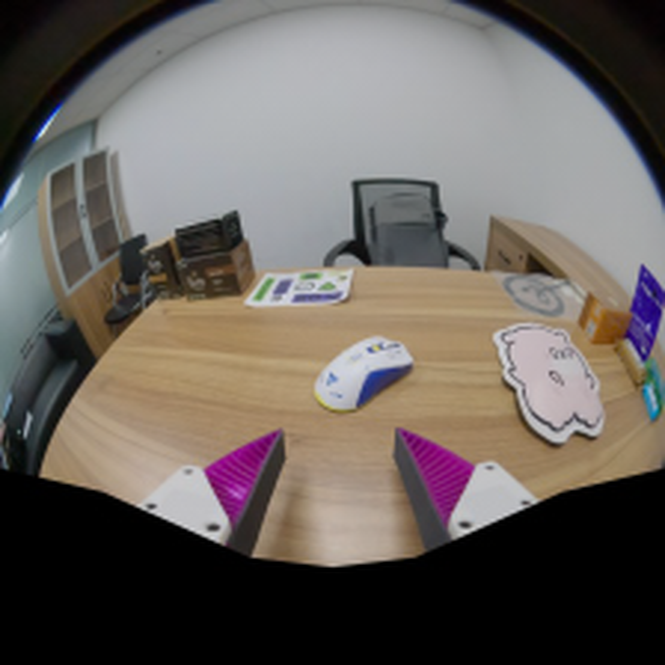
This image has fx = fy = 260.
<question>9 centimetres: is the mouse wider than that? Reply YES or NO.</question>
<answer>NO</answer>
